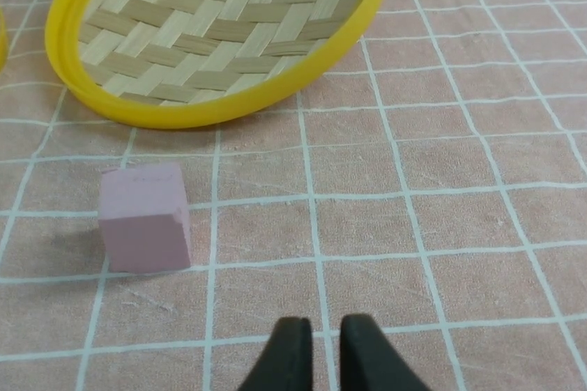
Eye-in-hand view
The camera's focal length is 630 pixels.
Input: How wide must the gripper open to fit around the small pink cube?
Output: 3.6 cm
